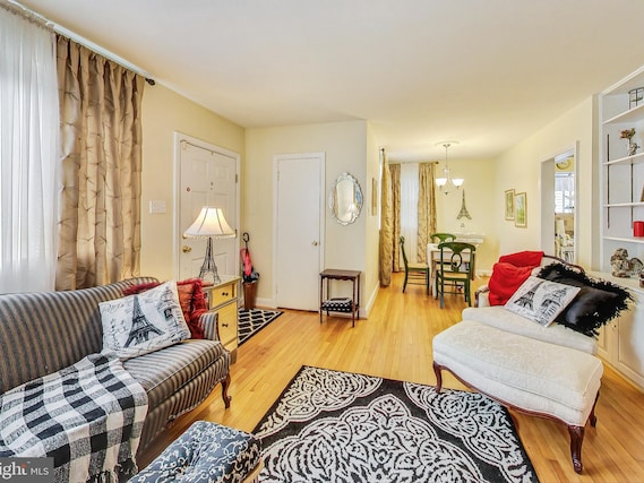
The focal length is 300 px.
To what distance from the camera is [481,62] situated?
90.1 inches

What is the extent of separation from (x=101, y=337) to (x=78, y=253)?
0.71 metres

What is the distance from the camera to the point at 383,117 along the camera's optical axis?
11.7ft

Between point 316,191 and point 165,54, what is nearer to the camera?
point 165,54

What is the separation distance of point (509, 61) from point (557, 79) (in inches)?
25.9

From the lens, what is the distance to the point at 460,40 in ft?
6.59

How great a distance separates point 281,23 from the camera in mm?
1898

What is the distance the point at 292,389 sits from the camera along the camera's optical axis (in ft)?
7.20

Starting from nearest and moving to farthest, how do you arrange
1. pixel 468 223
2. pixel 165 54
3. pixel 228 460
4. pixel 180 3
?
1. pixel 228 460
2. pixel 180 3
3. pixel 165 54
4. pixel 468 223

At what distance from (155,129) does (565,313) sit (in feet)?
12.4

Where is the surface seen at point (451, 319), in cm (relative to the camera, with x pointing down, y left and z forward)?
(99, -165, 365)

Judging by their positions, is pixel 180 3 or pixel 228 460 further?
pixel 180 3

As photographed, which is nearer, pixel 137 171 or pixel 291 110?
pixel 137 171

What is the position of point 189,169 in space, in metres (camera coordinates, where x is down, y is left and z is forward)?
(-0.77, 1.40, 3.24)

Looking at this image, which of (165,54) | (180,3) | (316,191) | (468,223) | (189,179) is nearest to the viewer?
(180,3)

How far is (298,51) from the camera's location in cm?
221

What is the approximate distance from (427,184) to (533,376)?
5428mm

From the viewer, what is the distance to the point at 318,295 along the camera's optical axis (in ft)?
13.1

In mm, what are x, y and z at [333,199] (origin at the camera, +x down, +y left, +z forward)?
(-549, -168, 3882)

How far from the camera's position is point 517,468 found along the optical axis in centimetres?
145

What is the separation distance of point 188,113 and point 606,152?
4.21 metres

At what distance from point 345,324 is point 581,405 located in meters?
2.42

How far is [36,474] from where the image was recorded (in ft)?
3.56
